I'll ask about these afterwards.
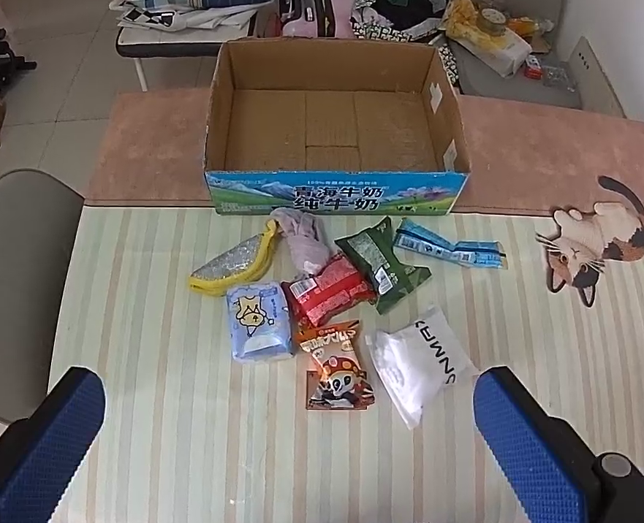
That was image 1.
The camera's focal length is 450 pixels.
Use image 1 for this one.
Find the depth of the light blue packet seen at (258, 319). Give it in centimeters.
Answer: 53.3 centimetres
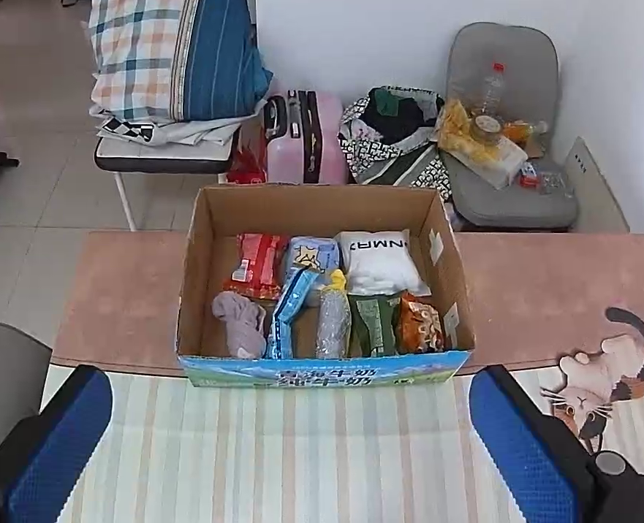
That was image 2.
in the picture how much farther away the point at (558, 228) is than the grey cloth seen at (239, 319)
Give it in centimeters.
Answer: 65.6 centimetres
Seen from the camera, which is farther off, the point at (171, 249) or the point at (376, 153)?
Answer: The point at (376, 153)
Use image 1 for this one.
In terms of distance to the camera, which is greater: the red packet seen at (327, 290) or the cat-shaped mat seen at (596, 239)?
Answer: The cat-shaped mat
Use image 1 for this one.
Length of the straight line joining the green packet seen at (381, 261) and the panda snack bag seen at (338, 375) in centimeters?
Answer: 14.7 centimetres
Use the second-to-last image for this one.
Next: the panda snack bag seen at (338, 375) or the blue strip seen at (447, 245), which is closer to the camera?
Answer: The panda snack bag
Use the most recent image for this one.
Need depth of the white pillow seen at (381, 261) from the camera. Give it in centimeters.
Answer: 59.2 centimetres
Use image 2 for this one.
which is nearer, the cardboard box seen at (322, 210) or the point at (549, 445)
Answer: The point at (549, 445)
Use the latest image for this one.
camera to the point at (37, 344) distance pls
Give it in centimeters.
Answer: 55.8 centimetres
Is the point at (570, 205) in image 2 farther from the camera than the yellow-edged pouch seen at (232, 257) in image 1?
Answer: Yes
